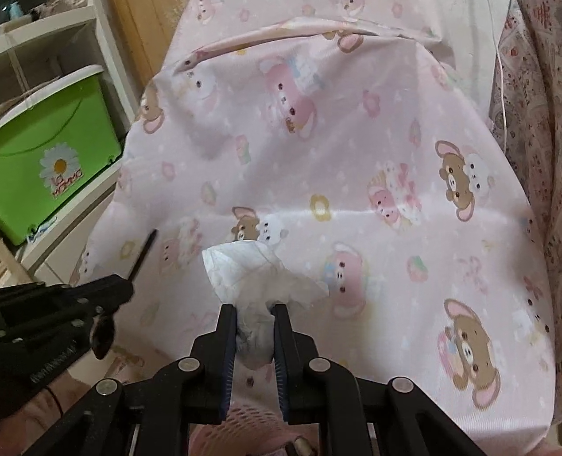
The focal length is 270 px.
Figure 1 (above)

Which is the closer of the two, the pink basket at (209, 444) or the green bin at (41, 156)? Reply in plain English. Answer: The pink basket, by the look of it.
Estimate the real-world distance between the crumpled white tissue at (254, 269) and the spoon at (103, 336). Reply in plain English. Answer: Best guess: 13.6 cm.
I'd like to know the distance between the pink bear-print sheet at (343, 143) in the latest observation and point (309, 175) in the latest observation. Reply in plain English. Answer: About 5.4 cm, straight-line.
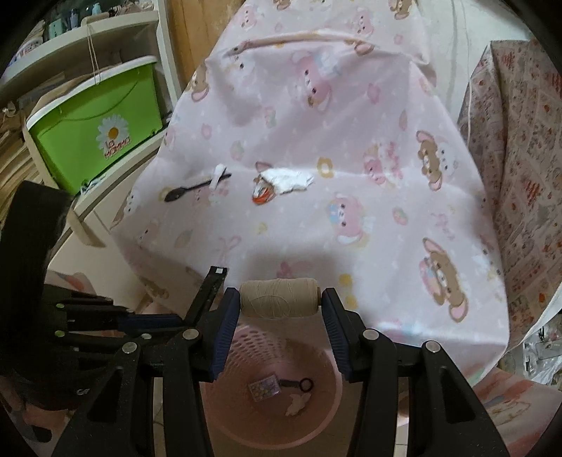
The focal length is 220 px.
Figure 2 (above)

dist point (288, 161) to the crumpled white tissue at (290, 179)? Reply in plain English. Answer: ~4.7 cm
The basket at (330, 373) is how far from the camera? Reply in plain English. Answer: Its depth is about 31.6 cm.
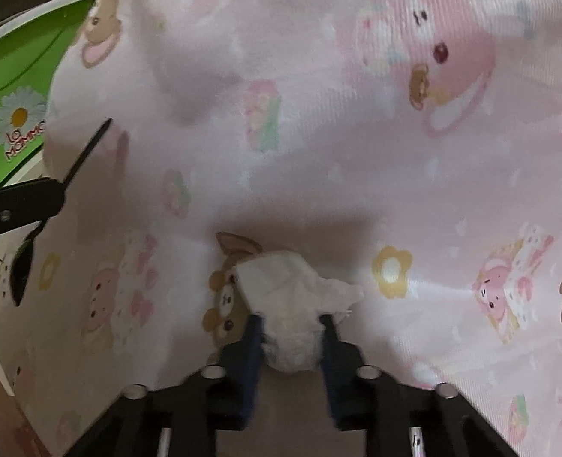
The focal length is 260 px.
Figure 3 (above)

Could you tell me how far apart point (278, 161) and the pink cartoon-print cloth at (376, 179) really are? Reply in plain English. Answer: Just about 4.4 cm.
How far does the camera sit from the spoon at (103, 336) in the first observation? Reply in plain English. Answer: About 16.2 cm.
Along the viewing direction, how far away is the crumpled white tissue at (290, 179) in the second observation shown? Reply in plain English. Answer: Its depth is about 28.4 cm.
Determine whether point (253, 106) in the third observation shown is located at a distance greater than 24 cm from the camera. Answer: no
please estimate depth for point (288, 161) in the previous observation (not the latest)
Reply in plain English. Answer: Depth: 31.3 cm.
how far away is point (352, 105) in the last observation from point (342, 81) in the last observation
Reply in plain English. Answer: That's roughly 1.0 cm.
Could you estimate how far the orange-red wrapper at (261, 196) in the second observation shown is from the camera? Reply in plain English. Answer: The camera is 28.8 cm from the orange-red wrapper at (261, 196) in the second observation shown.
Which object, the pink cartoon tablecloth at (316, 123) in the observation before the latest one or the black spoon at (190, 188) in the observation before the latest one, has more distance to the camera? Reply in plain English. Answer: The black spoon is the farther one.
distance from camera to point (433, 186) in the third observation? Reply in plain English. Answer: I'd say 10.2 cm.
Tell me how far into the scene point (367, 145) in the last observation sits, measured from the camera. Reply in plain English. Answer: The camera is 9.9 cm from point (367, 145) in the last observation.
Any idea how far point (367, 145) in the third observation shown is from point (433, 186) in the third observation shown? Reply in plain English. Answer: ~3.6 cm
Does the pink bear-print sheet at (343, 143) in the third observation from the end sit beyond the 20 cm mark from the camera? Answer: yes
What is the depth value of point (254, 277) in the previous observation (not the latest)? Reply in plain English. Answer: The camera is 19.9 cm from point (254, 277) in the previous observation (not the latest).
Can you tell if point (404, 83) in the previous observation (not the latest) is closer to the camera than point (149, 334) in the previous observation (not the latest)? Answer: no
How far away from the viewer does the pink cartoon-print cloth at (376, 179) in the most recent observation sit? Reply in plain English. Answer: The pink cartoon-print cloth at (376, 179) in the most recent observation sits about 10.8 cm away.
